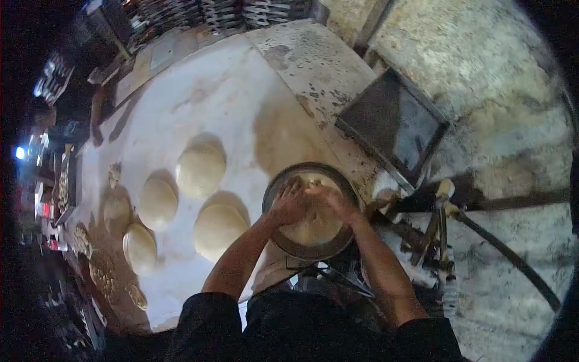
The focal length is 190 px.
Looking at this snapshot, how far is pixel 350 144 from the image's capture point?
0.68 metres

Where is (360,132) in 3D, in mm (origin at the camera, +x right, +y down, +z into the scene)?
(235, -234, 687)

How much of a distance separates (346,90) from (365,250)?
2.192 feet

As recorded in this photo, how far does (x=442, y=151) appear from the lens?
0.73 metres

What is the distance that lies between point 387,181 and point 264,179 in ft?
1.54

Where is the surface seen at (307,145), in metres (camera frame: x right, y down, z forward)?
(0.021, -0.166, 0.661)

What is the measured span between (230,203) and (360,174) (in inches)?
18.40

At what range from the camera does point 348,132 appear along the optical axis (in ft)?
2.26

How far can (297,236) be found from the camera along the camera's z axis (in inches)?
22.93

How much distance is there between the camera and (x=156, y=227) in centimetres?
51.1

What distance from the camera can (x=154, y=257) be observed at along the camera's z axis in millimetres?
510

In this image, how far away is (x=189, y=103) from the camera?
2.081 feet

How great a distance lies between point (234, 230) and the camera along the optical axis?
1.723 feet

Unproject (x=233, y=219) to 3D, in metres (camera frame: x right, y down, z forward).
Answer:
(-0.205, 0.083, 0.528)

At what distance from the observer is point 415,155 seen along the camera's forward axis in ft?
2.24
